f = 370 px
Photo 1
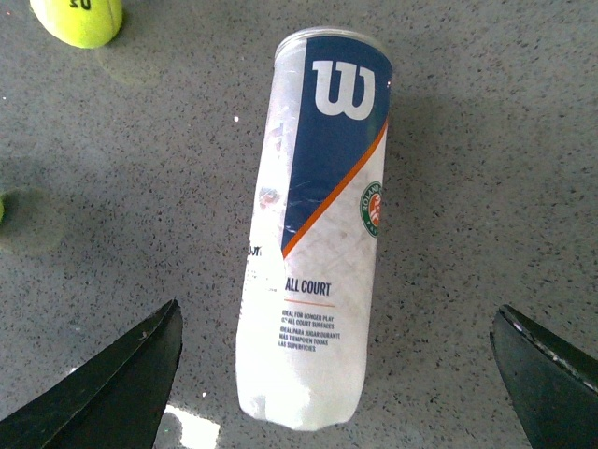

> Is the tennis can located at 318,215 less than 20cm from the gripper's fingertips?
yes
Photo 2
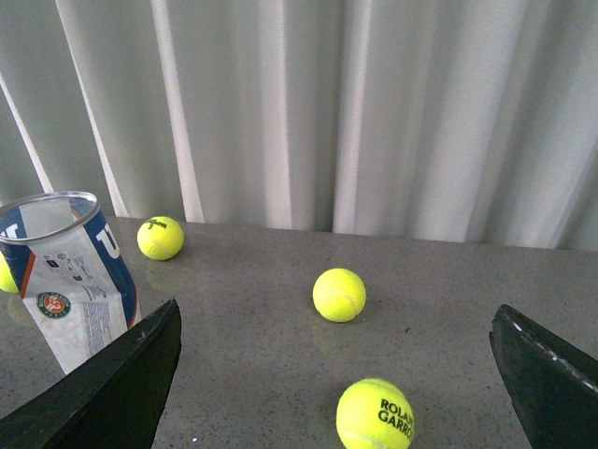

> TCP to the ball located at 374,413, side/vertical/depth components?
right by 5.3cm, down by 21.3cm, forward by 11.1cm
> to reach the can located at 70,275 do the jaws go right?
no
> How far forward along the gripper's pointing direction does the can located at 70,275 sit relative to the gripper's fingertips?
14.3cm
